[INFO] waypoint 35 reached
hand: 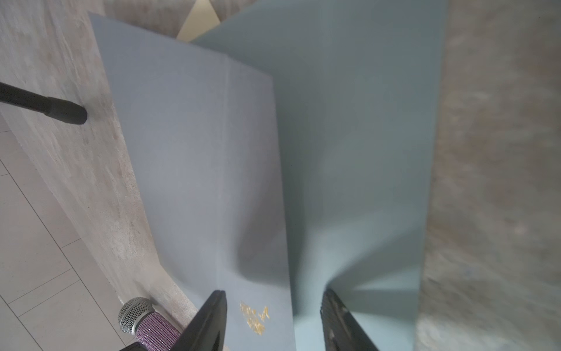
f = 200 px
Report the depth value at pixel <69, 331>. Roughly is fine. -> Pixel <69, 331> lies at roughly 54 cm from the camera.
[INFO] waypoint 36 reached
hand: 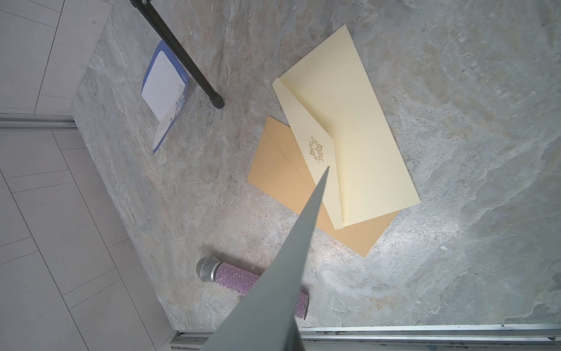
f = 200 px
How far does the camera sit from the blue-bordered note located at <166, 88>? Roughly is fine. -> The blue-bordered note located at <166, 88> sits 39 cm from the camera.
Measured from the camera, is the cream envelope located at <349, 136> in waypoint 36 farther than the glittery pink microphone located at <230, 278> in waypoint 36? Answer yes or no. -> No
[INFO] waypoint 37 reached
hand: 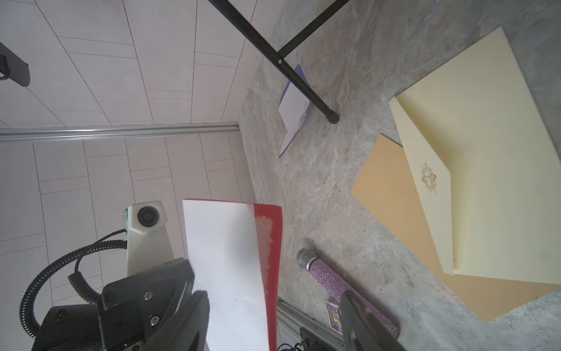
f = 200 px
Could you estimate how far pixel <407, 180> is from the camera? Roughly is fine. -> The z-distance from the camera to pixel <407, 180> is 28 cm.
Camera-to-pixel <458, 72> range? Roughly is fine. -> Pixel <458, 72> appears at a camera distance of 21 cm.
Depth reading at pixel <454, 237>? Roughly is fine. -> Seen from the camera, pixel <454, 237> lies at a depth of 24 cm.
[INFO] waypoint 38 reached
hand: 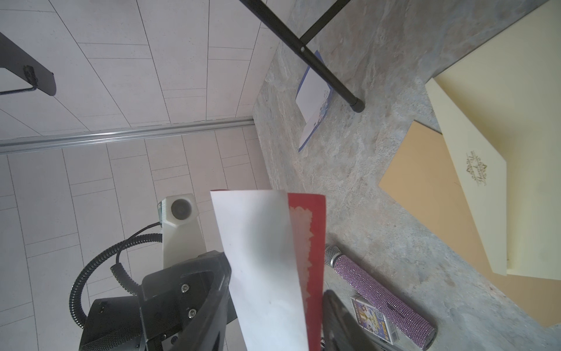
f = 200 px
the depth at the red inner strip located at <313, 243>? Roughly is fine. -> The red inner strip located at <313, 243> sits 9 cm from the camera.
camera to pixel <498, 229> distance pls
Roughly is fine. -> From the lens, pixel <498, 229> is about 21 cm away.
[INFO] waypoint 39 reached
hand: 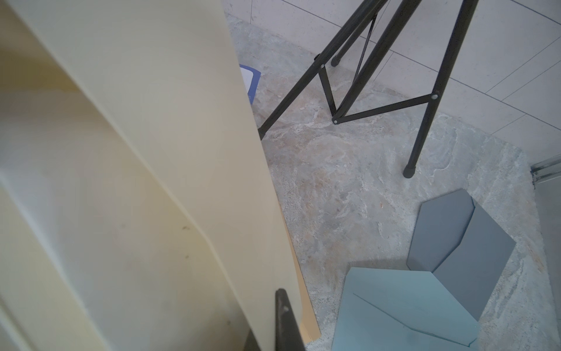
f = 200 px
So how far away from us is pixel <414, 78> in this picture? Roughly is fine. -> In camera coordinates, pixel <414, 78> has a depth of 45 cm.
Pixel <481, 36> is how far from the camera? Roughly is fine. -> Pixel <481, 36> sits 36 cm from the camera.
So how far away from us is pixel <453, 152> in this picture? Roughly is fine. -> The camera sees pixel <453, 152> at a depth of 45 cm.
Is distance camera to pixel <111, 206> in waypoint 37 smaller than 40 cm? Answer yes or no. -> No
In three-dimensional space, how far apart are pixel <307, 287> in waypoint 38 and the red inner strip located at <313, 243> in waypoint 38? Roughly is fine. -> From pixel <307, 287> in waypoint 38 to the red inner strip located at <313, 243> in waypoint 38 it is 2 cm.
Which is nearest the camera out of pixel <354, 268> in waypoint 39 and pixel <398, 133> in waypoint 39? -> For pixel <354, 268> in waypoint 39 versus pixel <398, 133> in waypoint 39, closer to the camera is pixel <354, 268> in waypoint 39.
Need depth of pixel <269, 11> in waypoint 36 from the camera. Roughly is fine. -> The distance between the lens and pixel <269, 11> in waypoint 36 is 27 cm.
